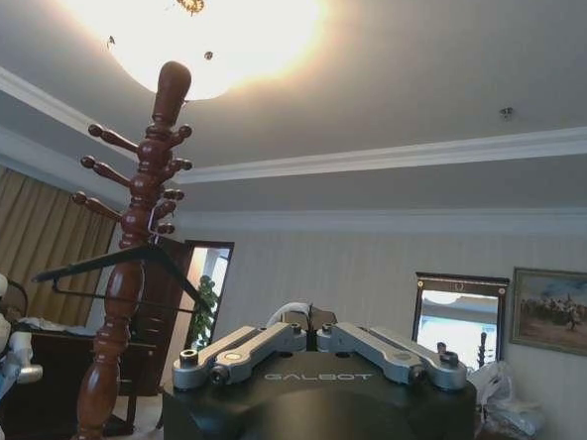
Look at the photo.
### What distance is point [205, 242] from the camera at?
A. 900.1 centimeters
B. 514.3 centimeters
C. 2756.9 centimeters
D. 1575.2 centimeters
B

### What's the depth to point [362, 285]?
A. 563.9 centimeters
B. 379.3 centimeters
B

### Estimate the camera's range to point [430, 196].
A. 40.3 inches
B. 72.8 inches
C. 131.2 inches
C

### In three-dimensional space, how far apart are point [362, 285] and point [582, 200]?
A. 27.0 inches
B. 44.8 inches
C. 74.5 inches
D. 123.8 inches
C

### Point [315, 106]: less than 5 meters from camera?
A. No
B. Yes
B

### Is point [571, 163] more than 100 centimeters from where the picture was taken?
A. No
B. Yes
B

